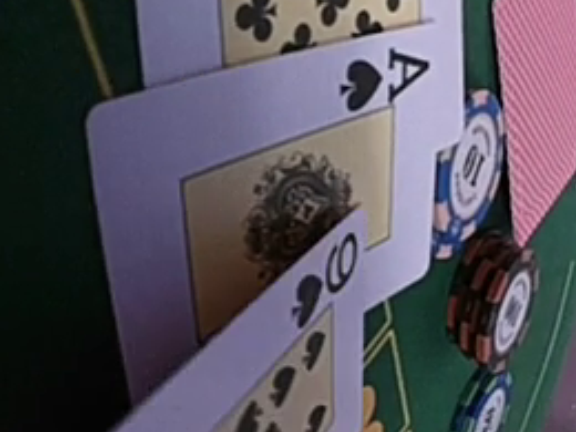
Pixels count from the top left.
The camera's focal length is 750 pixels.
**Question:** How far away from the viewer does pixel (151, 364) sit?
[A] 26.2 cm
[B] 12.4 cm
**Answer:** [B] 12.4 cm

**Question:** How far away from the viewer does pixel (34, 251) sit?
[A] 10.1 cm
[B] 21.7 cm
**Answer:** [A] 10.1 cm

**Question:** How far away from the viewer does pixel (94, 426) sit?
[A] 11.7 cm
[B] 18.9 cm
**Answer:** [A] 11.7 cm

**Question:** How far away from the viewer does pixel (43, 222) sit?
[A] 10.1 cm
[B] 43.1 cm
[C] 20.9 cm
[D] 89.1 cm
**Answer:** [A] 10.1 cm

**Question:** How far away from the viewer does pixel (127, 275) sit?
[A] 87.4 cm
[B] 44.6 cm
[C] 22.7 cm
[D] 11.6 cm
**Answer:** [D] 11.6 cm

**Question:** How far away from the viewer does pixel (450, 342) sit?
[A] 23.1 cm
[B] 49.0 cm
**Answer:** [A] 23.1 cm

